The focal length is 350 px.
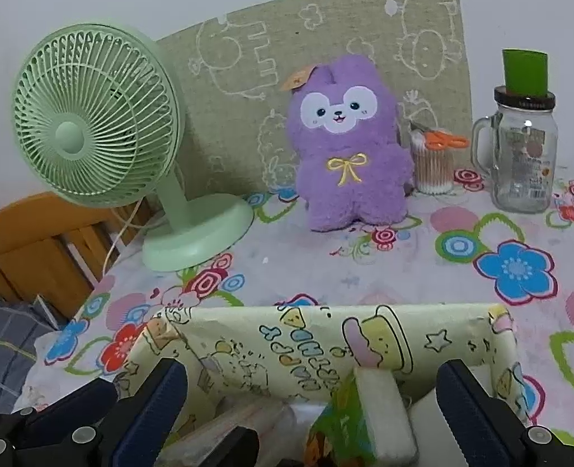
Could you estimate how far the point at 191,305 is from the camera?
0.35 meters

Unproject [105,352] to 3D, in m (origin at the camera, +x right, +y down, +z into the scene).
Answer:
(-0.202, 0.124, 0.325)

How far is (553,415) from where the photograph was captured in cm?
15.1

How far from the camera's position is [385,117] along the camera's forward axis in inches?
14.62

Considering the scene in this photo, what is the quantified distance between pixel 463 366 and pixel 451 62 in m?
0.43

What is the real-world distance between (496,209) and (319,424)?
329 millimetres

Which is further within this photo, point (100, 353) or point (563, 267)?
point (100, 353)

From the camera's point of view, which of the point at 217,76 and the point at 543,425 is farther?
the point at 217,76

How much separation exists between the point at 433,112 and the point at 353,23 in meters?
0.17

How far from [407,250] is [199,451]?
27.3cm

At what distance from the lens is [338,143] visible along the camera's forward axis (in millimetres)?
369

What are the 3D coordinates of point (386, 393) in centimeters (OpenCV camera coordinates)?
(4.6, 7.4, 14.3)

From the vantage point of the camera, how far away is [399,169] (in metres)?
0.37

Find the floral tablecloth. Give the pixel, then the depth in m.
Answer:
(515, 272), 0.267 m

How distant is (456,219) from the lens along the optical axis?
0.36 m

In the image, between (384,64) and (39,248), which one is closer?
(384,64)

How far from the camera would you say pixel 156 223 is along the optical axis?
1.695 ft

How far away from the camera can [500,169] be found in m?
0.33
